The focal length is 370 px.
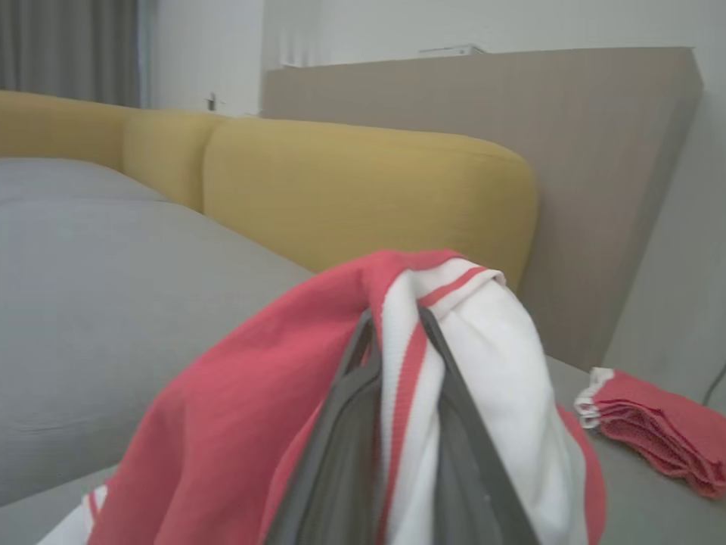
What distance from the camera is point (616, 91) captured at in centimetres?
66.9

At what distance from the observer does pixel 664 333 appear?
0.828 metres

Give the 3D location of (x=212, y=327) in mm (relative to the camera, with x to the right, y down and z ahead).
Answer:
(-205, 76, 522)

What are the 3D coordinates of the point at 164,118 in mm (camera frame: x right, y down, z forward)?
(-877, -682, 1728)

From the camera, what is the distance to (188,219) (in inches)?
43.77

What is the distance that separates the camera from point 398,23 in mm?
1404

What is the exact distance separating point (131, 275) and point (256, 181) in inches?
21.96

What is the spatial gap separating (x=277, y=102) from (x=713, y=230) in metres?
1.534

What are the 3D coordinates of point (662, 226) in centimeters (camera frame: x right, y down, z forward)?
(71.5, -11.1, 81.7)

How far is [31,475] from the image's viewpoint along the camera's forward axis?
337 millimetres

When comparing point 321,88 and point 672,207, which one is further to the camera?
point 321,88

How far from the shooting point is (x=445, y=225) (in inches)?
25.11

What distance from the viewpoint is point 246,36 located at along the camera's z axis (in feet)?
5.659

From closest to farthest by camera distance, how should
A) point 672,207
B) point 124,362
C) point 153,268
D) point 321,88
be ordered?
point 124,362 → point 153,268 → point 672,207 → point 321,88

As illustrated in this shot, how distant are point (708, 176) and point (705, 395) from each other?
0.507 meters

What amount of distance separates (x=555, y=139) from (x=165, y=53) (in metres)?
2.753

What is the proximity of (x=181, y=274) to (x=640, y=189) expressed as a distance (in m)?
0.851

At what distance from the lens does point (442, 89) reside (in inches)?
38.09

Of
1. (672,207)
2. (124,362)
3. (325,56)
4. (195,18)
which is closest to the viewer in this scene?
(124,362)

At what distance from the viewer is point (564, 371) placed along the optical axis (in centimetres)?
52.8

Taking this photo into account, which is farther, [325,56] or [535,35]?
[325,56]

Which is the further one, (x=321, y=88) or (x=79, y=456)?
(x=321, y=88)

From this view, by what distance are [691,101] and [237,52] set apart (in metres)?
1.809
